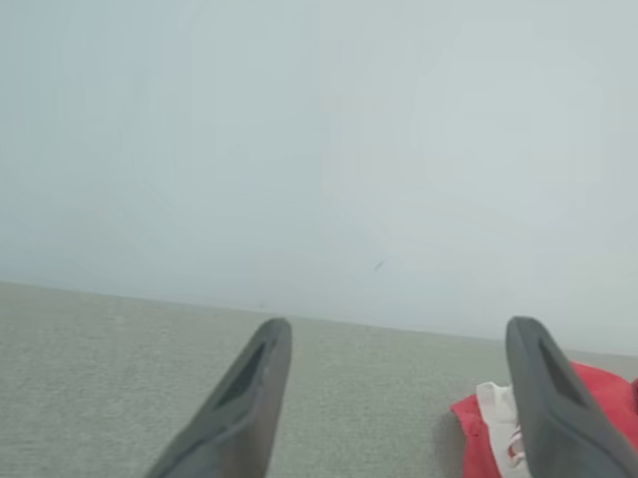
Looking from the camera, how much further away is point (324, 52) than point (4, 351) in mm? Answer in a sentence.
Along the depth axis, point (324, 52) lies beyond point (4, 351) by 228 mm.
Looking from the camera, how much further away is point (633, 27) than point (563, 433) in mm? Answer in a sentence.
Along the depth axis, point (633, 27) lies beyond point (563, 433) by 516 mm.
Looking from the camera, how much further away is point (588, 142) than point (4, 388) in mm? Answer in a sentence.
Along the depth axis, point (588, 142) lies beyond point (4, 388) by 328 mm.
Distance of point (180, 280) from the lens in mm? Answer in a sentence.
The distance from the camera to point (180, 280) is 606 mm.
How distant is point (324, 52) from point (4, 388) in mm? Answer in a sentence.
As the crow flies, point (4, 388) to point (324, 52) is 406 mm.
